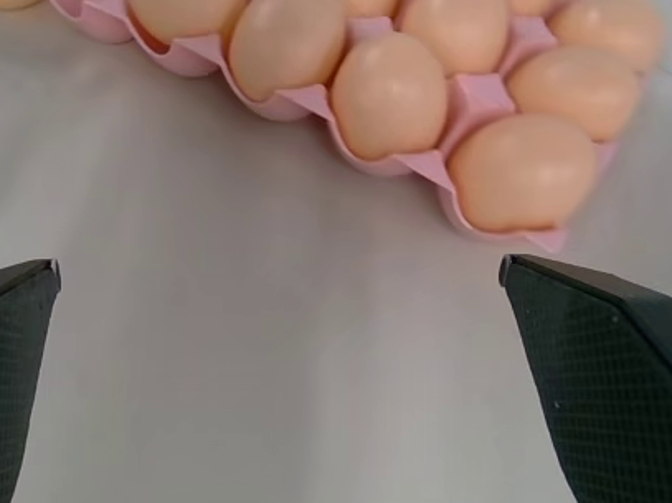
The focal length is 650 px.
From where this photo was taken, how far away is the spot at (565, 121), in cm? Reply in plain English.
Somewhere near 22.3 centimeters.
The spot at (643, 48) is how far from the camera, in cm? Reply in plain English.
Around 26.7 centimeters.
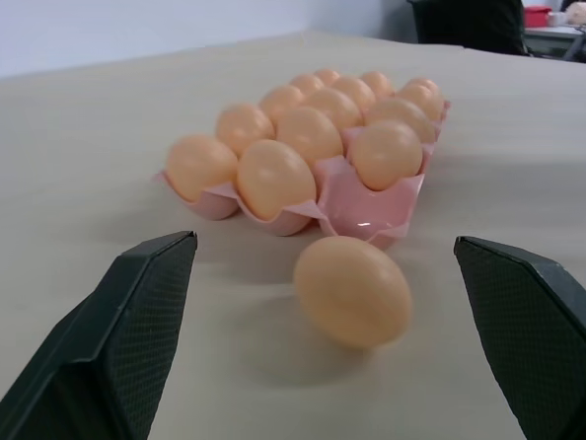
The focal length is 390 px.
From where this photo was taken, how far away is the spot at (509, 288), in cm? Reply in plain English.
Somewhere near 7.8 centimeters.
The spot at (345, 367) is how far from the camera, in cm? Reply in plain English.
Around 14.4 centimeters.
